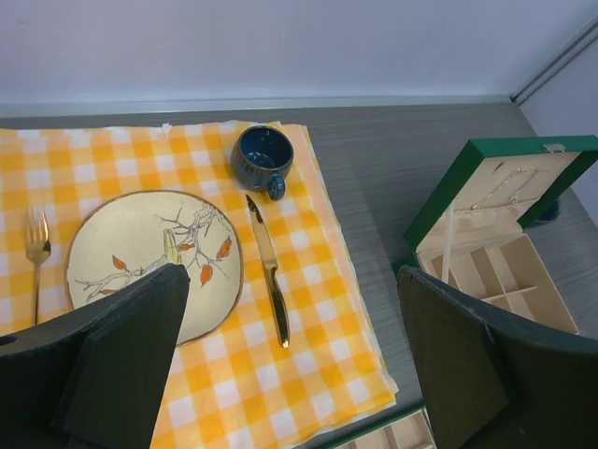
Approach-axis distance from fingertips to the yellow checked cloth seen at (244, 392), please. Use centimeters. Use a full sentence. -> Only counting the approach direction, the yellow checked cloth seen at (244, 392) is forward of the fingertip plane by 3.9 centimeters.
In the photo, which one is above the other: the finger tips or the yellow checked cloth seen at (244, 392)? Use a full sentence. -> The finger tips appear above the yellow checked cloth seen at (244, 392) in the photo.
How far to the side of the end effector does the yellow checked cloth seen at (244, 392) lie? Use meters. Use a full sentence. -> Laterally, the yellow checked cloth seen at (244, 392) lies away from the gripper tips by 0.059 meters left.
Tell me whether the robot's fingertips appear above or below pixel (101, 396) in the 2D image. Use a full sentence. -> In the 2D image, the robot's fingertips are above pixel (101, 396).
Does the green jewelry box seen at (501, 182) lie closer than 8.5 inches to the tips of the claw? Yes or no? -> No
